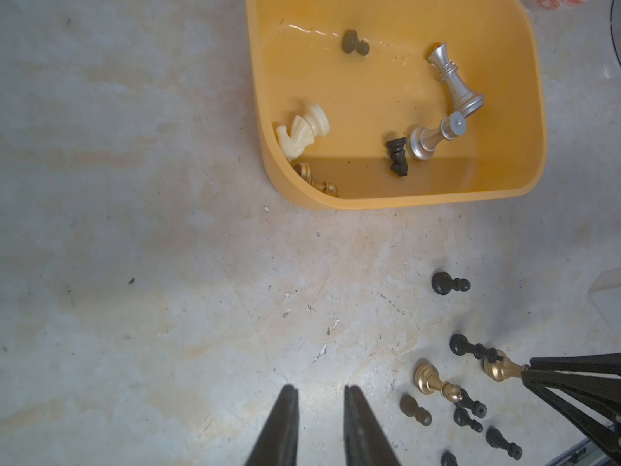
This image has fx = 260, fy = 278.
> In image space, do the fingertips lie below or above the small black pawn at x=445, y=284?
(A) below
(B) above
A
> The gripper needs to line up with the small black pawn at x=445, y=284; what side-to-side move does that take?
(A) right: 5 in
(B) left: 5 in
A
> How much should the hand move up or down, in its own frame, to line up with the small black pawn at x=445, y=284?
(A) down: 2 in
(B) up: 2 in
A
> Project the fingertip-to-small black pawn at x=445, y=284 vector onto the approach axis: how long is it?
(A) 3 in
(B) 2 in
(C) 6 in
C
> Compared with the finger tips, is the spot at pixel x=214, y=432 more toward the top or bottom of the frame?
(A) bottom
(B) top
A
